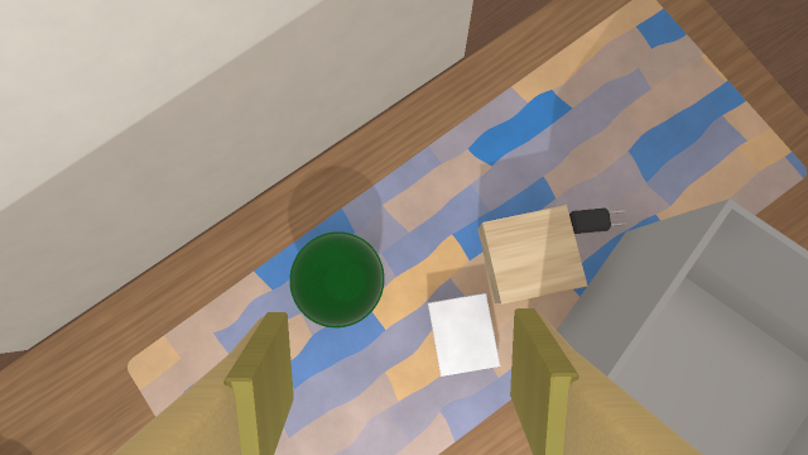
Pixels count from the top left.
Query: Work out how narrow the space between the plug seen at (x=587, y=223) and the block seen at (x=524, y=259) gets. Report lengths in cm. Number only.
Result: 1
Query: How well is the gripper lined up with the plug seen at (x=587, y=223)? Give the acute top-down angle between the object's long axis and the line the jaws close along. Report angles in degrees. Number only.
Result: 4
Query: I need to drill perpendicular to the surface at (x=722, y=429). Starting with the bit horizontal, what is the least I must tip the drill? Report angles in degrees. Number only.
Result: 90
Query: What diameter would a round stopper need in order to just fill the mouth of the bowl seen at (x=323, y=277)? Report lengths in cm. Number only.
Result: 9
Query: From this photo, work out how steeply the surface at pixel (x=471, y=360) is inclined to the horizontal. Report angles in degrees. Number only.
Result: 0
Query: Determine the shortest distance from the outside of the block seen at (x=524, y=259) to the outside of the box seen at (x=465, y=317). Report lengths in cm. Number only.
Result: 1
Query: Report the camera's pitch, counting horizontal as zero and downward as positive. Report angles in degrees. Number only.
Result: 82
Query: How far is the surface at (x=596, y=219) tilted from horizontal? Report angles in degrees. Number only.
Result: 0
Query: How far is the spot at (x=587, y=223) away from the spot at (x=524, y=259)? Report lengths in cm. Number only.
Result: 8
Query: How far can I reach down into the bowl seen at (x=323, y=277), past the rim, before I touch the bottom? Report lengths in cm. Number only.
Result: 5
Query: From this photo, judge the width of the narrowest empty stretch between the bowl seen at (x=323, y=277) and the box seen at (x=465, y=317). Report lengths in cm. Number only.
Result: 5
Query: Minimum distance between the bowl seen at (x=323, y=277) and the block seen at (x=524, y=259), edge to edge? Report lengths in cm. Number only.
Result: 10
